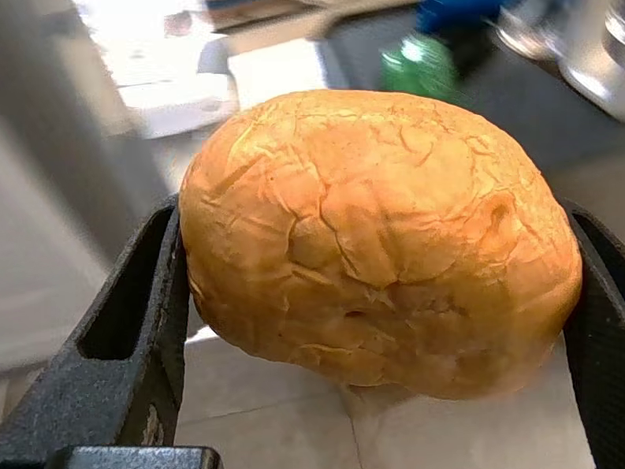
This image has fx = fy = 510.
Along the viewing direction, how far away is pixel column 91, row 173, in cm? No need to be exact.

29 centimeters, roughly.

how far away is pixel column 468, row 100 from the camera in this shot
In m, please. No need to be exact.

It's roughly 0.50 meters from the lens.

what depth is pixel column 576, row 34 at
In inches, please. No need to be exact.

It's roughly 20 inches from the lens.

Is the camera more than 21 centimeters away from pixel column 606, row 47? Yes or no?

Yes.

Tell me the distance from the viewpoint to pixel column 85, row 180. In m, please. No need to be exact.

0.30 meters or so.

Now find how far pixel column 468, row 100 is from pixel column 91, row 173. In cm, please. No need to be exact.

Roughly 37 centimeters in a straight line.

